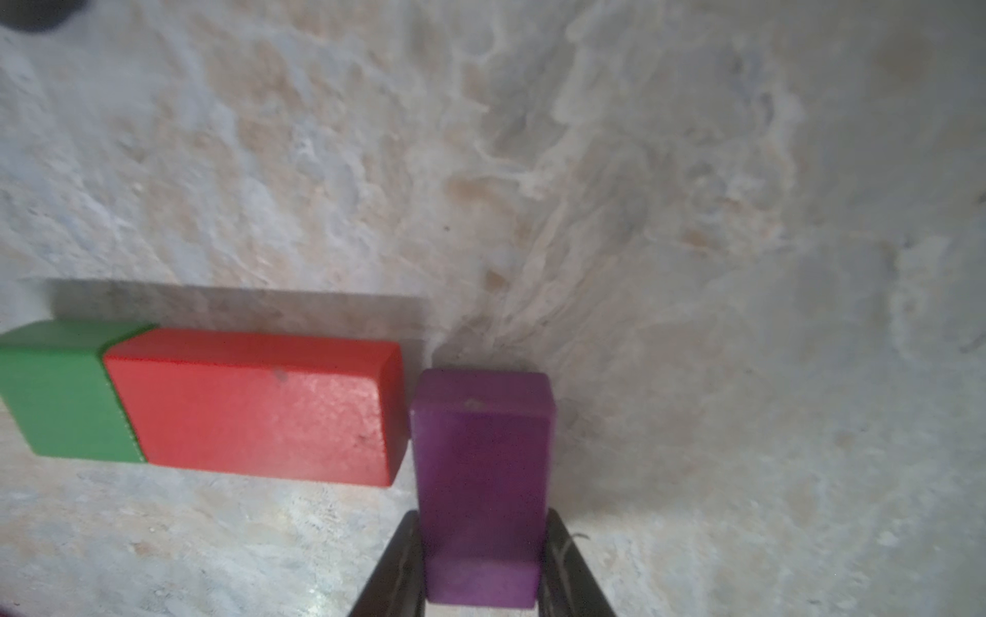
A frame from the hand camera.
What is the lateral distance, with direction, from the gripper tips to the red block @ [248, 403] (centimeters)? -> left: 5.1 centimeters
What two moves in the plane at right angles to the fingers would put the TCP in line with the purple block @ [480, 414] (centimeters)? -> left: 0.0 centimeters, then up: 4.1 centimeters
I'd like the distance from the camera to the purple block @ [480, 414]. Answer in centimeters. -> 7.0 centimeters
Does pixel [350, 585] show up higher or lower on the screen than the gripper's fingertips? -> lower
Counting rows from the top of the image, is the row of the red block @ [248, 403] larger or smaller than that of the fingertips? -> smaller
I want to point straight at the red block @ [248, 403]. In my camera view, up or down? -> up
